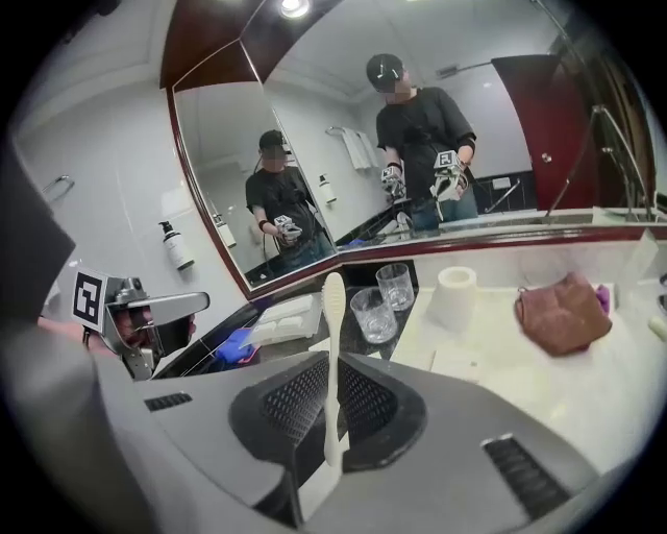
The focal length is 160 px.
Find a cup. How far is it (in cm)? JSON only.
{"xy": [373, 314], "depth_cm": 27.2}
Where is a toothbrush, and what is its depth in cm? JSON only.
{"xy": [335, 302], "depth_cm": 11.1}
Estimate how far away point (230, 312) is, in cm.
51.2
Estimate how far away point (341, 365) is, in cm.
9.7
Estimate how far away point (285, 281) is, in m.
0.539
